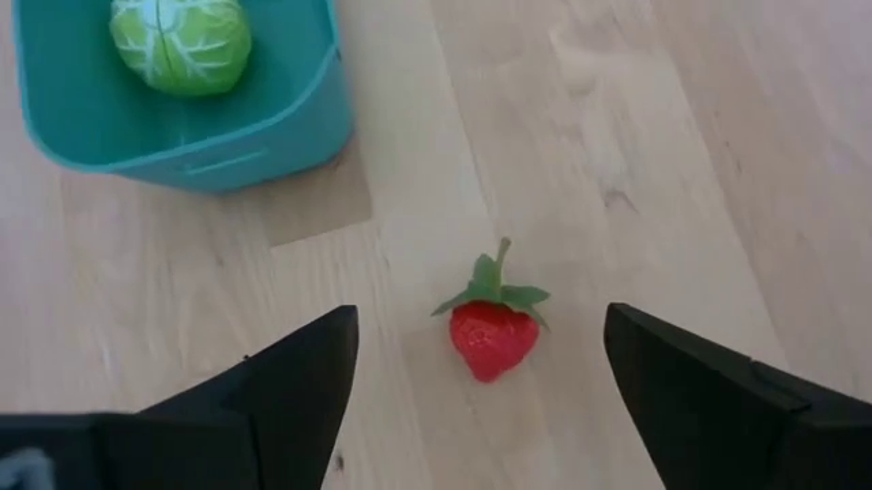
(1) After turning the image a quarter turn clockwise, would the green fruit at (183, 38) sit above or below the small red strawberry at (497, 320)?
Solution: above
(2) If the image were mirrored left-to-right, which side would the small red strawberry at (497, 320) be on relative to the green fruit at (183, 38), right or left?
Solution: left
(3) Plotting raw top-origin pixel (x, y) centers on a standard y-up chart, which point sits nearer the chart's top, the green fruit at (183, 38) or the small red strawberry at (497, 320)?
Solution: the small red strawberry
